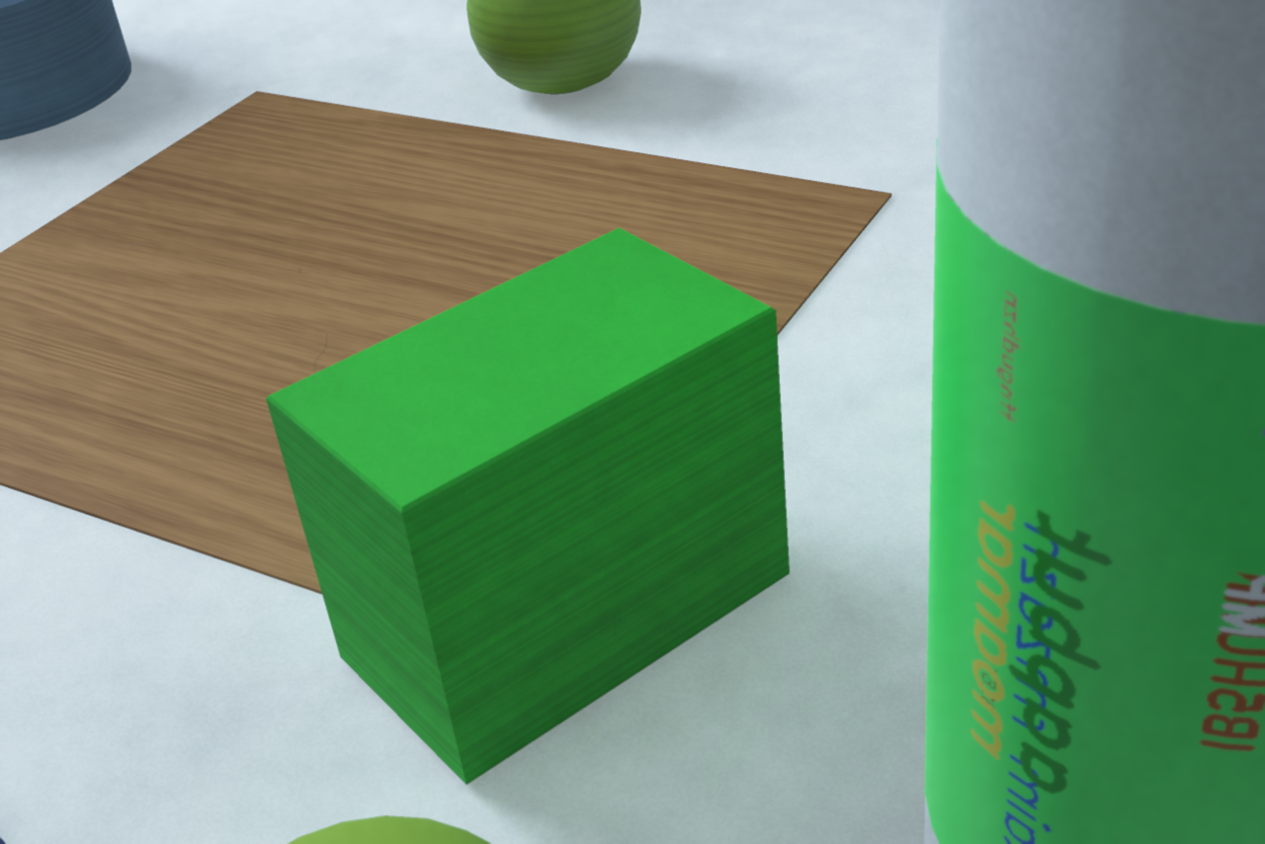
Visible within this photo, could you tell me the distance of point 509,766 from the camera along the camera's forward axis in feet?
1.03

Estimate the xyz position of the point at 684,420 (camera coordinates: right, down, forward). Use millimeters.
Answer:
(10, 0, 304)

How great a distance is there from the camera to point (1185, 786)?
0.19 m

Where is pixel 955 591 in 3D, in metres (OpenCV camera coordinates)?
(0.042, 0.022, 0.204)

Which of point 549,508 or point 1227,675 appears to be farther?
point 549,508

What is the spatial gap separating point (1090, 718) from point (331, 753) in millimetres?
178

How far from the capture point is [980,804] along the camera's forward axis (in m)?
0.22

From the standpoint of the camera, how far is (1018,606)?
190 mm

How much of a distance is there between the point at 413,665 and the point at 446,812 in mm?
30

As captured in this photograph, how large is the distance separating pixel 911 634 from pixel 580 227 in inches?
8.00

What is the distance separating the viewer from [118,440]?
418 mm

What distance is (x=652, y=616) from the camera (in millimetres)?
323

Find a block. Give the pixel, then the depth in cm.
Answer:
(541, 490), 28.6 cm

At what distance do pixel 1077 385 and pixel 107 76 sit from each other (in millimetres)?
527

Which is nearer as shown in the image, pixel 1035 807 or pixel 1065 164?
pixel 1065 164

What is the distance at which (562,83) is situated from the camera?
21.78 inches

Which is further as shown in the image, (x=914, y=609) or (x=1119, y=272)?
(x=914, y=609)

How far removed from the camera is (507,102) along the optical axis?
0.57 metres
